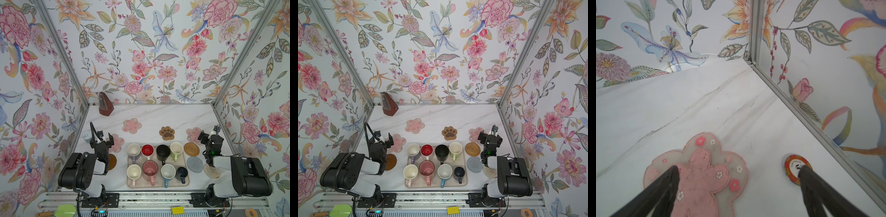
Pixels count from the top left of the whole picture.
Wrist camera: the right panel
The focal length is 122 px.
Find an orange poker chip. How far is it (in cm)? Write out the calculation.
Position in the image: (793, 167)
Edges: (789, 177), (803, 157)
Apparent size = √((803 − 789)² + (177 − 157)²) = 24 px
True size ≈ 3.9 cm
Depth = focal length × true size / apparent size = 122 × 3.9 / 24 = 19.8 cm
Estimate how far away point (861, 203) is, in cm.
15.8
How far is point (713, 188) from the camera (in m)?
0.17
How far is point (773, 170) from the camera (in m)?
0.19
